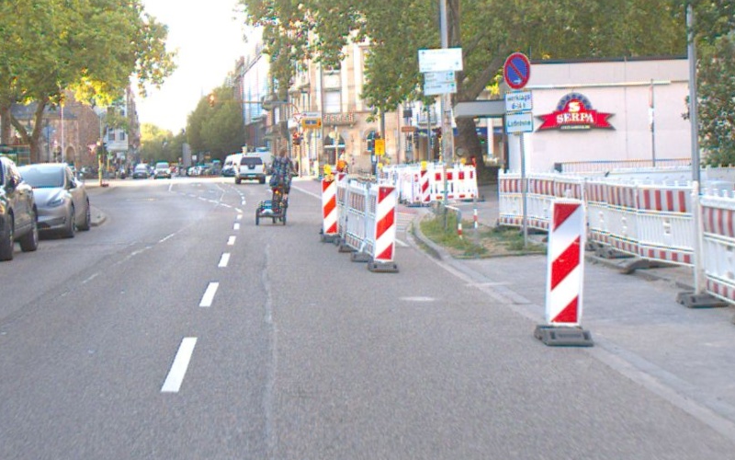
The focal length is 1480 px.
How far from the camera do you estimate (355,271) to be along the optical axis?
20.8m

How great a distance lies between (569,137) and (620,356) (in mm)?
40235

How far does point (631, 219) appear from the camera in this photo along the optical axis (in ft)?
67.6

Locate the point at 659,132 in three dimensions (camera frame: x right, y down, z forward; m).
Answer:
(10.01, -3.21, 51.57)

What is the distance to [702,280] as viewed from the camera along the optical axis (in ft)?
51.5

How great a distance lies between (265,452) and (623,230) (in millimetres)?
14153

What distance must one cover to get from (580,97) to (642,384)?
1640 inches

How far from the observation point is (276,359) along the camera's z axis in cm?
1147

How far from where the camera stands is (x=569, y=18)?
187 ft

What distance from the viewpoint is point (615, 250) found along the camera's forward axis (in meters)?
21.8

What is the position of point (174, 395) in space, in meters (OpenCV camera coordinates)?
(-1.26, 1.02, 9.65)

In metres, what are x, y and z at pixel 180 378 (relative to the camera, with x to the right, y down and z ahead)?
(-1.30, 0.98, 10.33)

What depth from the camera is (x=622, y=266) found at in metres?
20.4

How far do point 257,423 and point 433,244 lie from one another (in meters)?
17.5

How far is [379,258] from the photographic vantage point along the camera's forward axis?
21665mm

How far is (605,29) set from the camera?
2401 inches

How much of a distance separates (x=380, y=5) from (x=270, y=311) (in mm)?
44245
